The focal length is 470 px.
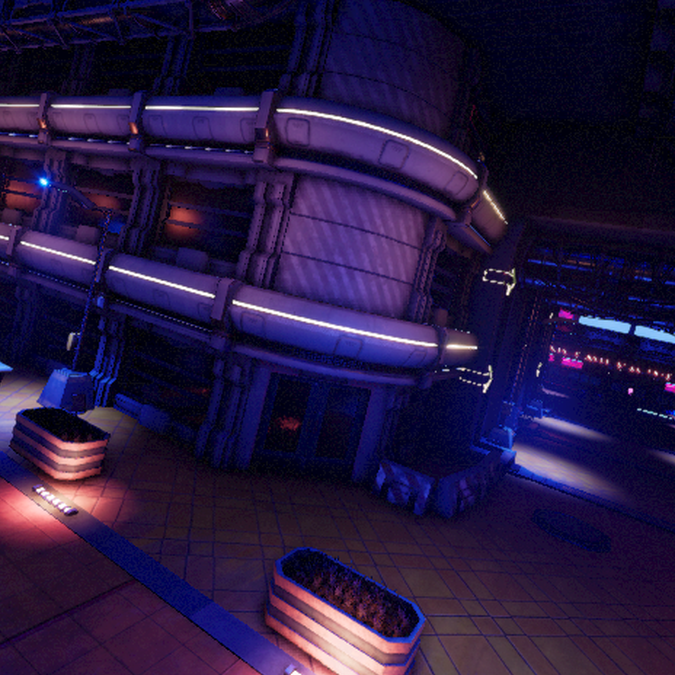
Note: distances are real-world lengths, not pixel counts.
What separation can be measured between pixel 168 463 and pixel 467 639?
761cm

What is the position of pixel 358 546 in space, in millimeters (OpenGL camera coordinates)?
(453, -4274, -9982)

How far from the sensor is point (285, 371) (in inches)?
484

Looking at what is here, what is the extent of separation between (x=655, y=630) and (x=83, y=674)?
9982 millimetres

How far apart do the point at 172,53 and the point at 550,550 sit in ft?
57.7

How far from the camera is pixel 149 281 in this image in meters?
12.7

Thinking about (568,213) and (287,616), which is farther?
(568,213)

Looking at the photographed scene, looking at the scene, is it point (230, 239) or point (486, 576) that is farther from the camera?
point (230, 239)

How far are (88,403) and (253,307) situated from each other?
260 inches

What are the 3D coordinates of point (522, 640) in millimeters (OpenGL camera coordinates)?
(3148, -5085, -8168)

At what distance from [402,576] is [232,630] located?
358 cm

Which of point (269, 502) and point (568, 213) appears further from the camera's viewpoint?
point (568, 213)

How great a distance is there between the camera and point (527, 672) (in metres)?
7.44

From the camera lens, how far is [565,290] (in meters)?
18.7

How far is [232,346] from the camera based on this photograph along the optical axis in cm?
1160

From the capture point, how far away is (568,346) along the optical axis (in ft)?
198

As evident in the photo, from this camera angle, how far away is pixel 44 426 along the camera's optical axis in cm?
1037

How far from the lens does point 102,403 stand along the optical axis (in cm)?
1462

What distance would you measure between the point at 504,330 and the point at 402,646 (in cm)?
1452

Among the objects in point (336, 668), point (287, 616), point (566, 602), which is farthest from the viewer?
point (566, 602)

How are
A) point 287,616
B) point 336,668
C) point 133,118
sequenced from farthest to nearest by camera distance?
1. point 133,118
2. point 287,616
3. point 336,668

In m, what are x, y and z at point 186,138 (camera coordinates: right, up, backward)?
(-4.16, 5.54, -12.67)

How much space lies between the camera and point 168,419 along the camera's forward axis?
13478 millimetres
